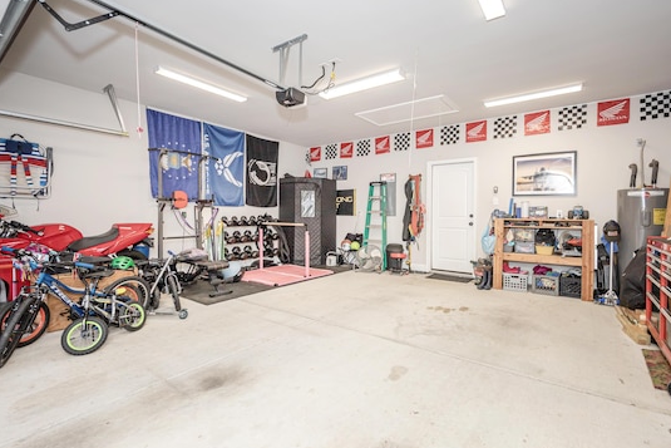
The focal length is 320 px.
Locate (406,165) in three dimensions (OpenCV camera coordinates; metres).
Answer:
(1.58, -1.28, 6.91)

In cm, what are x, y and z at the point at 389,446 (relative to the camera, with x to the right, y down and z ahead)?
(29, 116, 161)

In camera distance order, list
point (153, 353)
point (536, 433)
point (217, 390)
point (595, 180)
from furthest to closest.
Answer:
point (595, 180), point (153, 353), point (217, 390), point (536, 433)

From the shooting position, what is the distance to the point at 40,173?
443 centimetres

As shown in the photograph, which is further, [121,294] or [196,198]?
[196,198]

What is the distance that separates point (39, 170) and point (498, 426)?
231 inches

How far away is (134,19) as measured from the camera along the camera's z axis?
2767 mm

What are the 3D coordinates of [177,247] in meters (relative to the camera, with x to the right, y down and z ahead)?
(-2.85, 0.44, 5.90)

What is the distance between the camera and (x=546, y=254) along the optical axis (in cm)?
485

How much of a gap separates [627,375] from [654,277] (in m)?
1.02

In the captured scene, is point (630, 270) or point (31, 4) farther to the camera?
point (630, 270)

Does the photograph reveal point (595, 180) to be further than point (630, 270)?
Yes

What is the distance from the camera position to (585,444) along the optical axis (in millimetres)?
1580

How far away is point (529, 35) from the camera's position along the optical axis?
10.2ft

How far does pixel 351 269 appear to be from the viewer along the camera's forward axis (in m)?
6.94

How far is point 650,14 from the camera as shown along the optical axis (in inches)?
107

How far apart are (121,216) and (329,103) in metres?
3.78

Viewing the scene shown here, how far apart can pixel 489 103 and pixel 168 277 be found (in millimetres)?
5238

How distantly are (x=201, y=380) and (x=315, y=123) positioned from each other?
507cm

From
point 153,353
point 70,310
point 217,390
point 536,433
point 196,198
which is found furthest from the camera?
point 196,198

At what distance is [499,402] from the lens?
6.50 ft

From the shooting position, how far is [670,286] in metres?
2.36

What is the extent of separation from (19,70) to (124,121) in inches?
47.8
